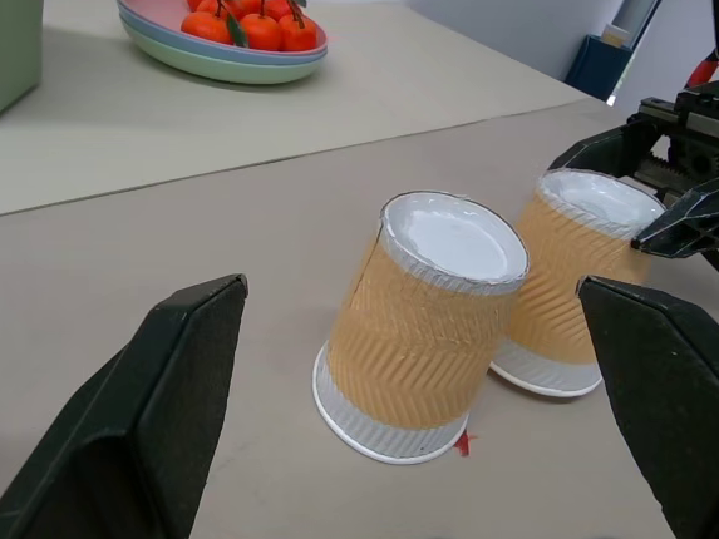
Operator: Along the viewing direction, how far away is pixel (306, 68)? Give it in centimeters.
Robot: 45.1
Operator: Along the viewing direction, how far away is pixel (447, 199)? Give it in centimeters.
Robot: 18.7
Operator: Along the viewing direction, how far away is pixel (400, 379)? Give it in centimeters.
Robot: 17.5
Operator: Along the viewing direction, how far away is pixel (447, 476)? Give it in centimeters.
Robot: 19.1
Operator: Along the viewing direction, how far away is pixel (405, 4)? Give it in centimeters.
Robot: 90.5
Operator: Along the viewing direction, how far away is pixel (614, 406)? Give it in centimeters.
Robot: 8.9
